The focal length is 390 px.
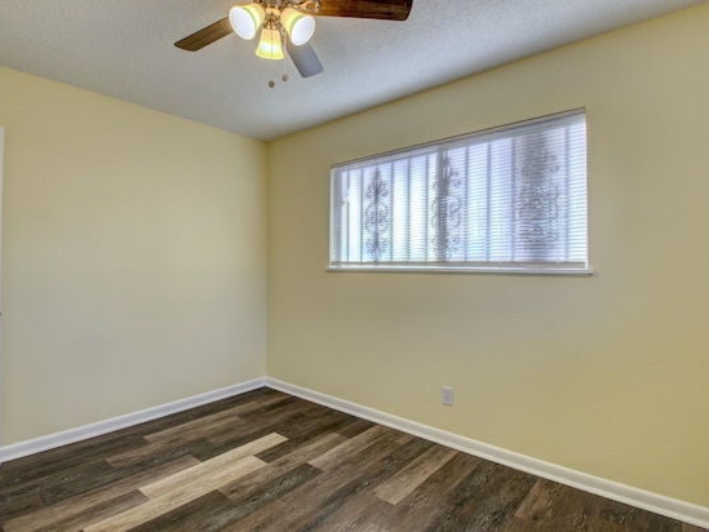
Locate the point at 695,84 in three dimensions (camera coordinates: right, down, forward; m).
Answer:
(1.66, -0.89, 2.00)

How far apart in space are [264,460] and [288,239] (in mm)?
2049

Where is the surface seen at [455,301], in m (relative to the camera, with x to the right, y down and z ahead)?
(0.69, 0.24, 2.74)

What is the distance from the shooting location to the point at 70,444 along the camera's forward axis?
105 inches

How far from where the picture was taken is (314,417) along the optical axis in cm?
322

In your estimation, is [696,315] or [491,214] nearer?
[696,315]

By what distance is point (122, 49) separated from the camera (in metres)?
2.24

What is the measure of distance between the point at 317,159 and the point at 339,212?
0.56 m

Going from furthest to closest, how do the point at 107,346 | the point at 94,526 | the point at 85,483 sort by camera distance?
the point at 107,346 → the point at 85,483 → the point at 94,526

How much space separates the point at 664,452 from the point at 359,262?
222 cm

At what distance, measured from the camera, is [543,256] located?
7.92 ft

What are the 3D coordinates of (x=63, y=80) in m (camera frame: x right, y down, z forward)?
(-2.00, -1.27, 2.60)

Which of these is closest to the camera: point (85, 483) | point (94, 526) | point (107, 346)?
point (94, 526)

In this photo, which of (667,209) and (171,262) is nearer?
(667,209)

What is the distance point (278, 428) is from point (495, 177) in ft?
7.88

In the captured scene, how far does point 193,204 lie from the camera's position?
135 inches

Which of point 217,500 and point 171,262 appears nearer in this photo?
point 217,500

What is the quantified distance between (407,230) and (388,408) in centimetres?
141

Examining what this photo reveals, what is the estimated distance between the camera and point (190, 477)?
7.52ft

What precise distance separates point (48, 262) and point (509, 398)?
3201 millimetres

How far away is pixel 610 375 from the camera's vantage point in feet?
7.20

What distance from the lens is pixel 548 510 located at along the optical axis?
2.06 meters

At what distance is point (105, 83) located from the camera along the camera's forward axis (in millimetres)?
2649
